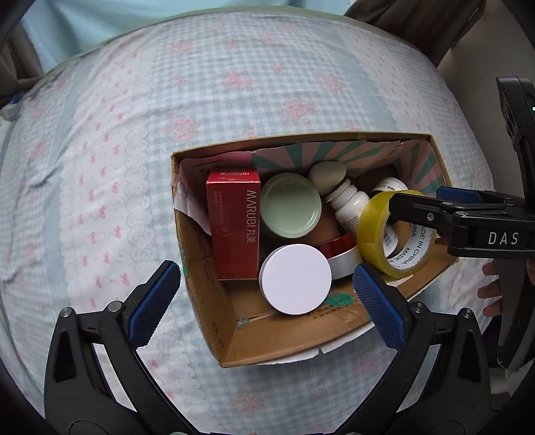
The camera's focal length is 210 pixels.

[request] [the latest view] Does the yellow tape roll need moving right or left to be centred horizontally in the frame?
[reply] left
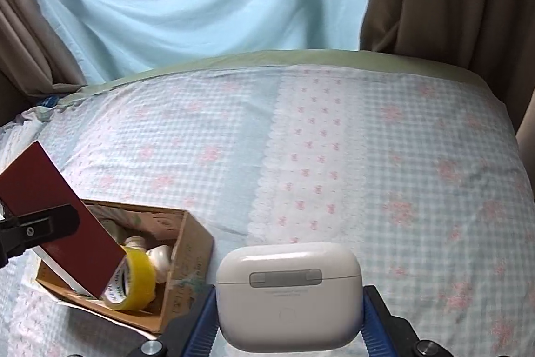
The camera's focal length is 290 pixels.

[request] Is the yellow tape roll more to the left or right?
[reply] left
